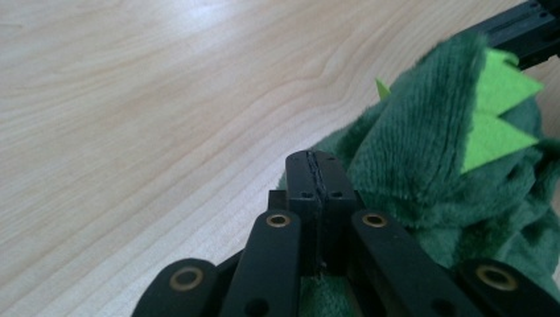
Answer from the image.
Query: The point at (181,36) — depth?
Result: 8.4 inches
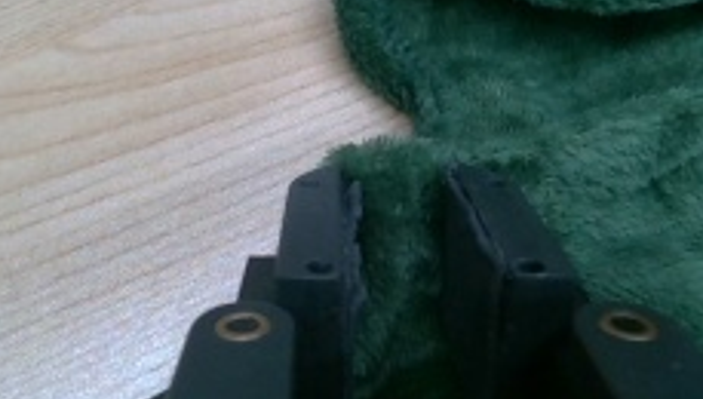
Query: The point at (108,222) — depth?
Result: 4.4 inches
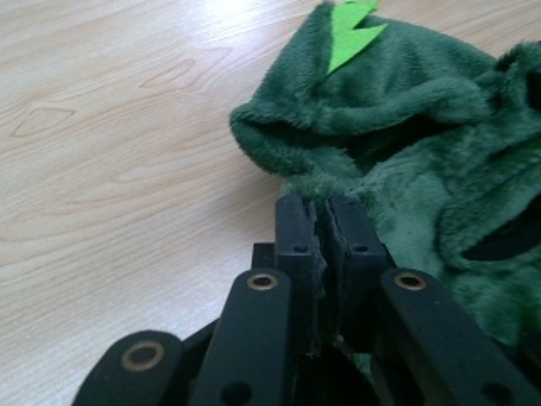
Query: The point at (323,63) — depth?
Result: 5.5 inches
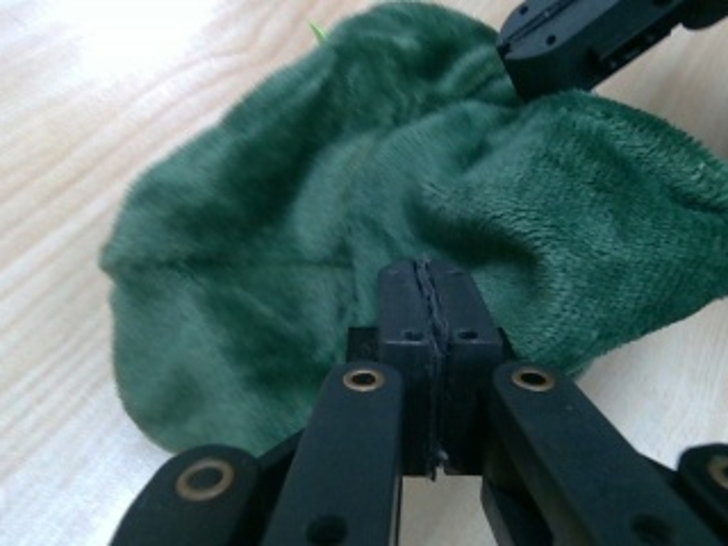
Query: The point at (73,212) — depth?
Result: 7.1 inches
